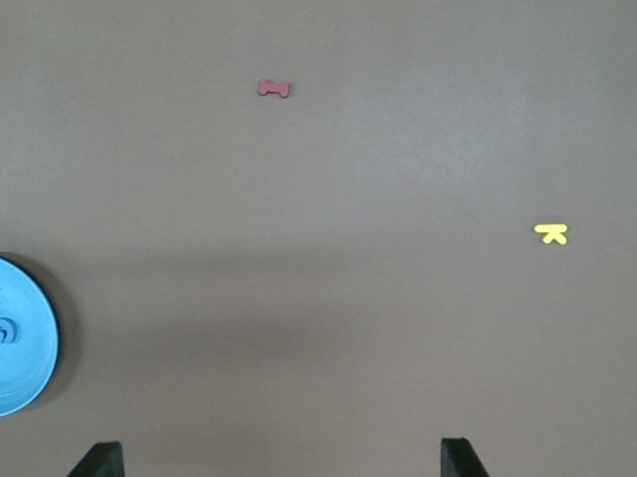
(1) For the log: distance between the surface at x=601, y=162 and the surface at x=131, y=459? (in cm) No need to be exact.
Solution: 64
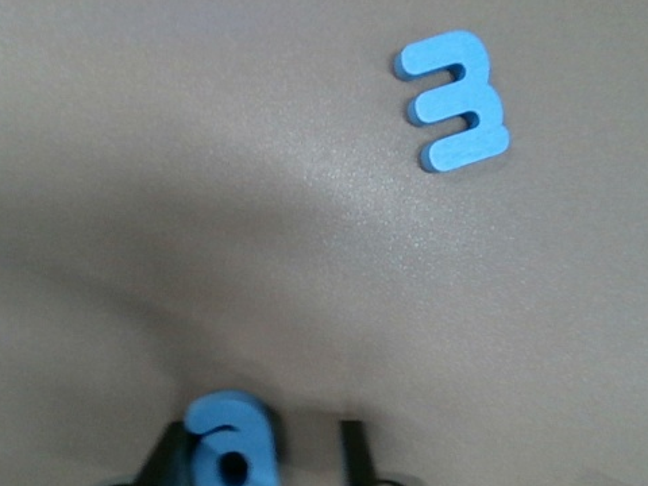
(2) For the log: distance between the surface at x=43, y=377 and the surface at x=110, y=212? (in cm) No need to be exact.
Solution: 5
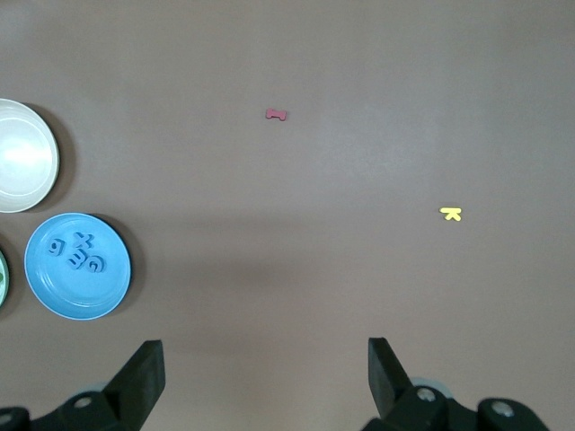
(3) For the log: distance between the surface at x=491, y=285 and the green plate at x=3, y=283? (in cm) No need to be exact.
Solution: 88
